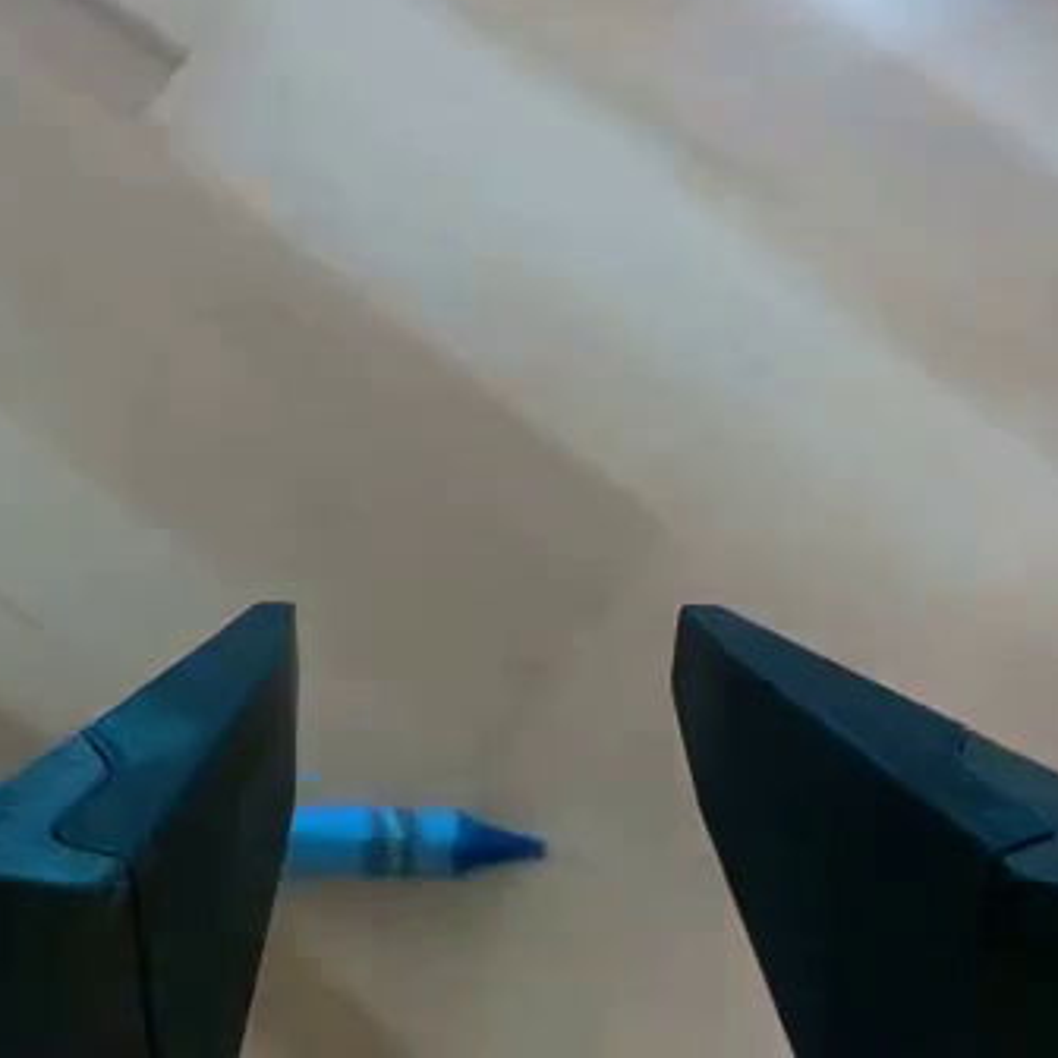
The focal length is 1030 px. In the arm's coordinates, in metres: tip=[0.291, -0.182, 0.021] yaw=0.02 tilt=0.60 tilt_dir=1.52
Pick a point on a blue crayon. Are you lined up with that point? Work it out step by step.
Blue crayon: pixel (373, 842)
Spot straight below the gripper: (482, 681)
Error right in the picture ≈ -0.015 m
Error up in the picture ≈ -0.021 m
Picture right, in the arm's axes = (cos(yaw), sin(yaw)) = (cos(0.02), sin(0.02)) = (1.000, 0.020)
Picture up, in the arm's axes = (-sin(yaw), cos(yaw)) = (-0.020, 1.000)
Move = error right × picture right + error up × picture up = -0.015 × (1.000, 0.020) + (-0.021) × (-0.020, 1.000) = (-0.015, -0.021) m
Goal = tip + move = (0.291, -0.182) + (-0.015, -0.021) = (0.276, -0.203) m
Distance to move = √((-0.015)² + (-0.021)²) = 0.026 m
Lined up (within 0.02 m)? 0.026 ≥ 0.02, so no
